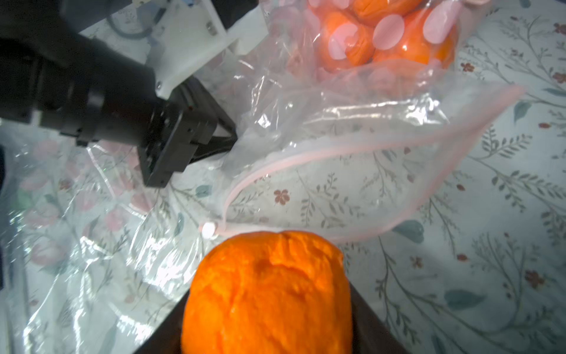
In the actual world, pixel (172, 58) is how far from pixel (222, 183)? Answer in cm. 12cm
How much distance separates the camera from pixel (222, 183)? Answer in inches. 9in
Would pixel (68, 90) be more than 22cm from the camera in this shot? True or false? false
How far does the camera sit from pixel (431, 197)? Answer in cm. 19cm
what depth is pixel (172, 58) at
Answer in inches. 5in
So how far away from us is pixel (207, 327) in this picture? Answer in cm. 5cm
